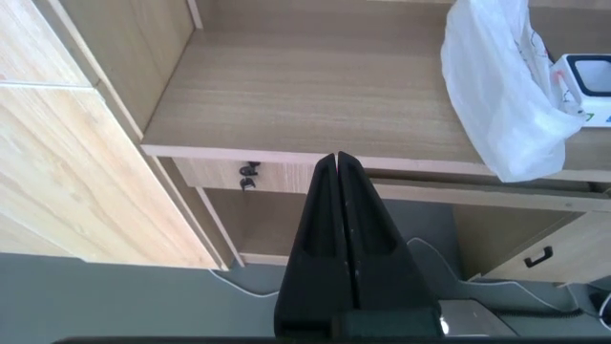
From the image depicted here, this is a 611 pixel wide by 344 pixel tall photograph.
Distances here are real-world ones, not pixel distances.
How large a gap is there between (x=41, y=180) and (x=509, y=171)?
811 mm

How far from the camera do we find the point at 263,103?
0.550m

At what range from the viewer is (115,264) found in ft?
3.668

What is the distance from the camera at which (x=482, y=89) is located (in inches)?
17.80

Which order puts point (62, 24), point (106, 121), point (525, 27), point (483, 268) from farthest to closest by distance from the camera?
point (483, 268)
point (525, 27)
point (106, 121)
point (62, 24)

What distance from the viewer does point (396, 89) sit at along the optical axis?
1.881ft

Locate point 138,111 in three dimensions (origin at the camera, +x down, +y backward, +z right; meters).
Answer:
(-0.103, -0.498, -0.261)

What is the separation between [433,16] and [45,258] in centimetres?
146.3

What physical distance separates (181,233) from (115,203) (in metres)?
0.178

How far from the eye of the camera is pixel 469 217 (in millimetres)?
1084

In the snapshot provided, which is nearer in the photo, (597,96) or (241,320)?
(597,96)

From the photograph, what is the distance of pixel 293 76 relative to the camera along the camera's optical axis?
0.590 metres

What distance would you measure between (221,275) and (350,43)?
856 mm

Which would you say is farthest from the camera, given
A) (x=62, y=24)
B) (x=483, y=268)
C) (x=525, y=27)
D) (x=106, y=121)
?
(x=483, y=268)

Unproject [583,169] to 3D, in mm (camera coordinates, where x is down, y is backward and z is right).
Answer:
(-10, -476, 432)

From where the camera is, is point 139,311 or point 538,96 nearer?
point 538,96

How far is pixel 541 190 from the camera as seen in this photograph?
572mm

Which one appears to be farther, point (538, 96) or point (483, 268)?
point (483, 268)

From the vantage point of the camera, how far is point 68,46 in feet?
1.207

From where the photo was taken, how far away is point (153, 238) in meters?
0.826

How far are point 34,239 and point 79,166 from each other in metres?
0.499

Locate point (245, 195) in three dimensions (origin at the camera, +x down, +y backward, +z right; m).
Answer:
(0.065, -1.054, -0.192)

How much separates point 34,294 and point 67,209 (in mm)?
606
